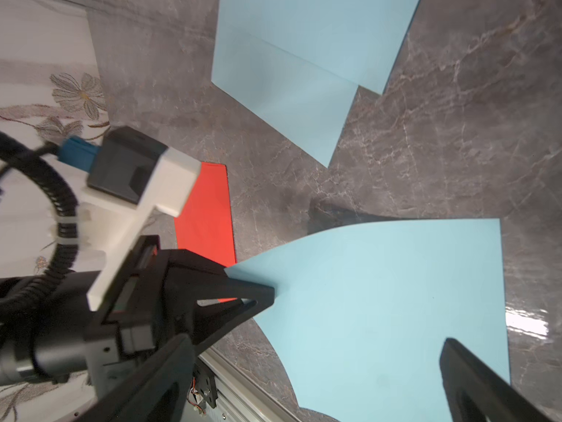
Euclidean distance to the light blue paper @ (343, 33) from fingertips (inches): 7.2
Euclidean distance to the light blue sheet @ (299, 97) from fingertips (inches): 7.0
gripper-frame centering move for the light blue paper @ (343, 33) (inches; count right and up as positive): 0.8, 4.5
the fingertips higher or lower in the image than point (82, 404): higher
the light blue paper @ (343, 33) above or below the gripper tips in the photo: above
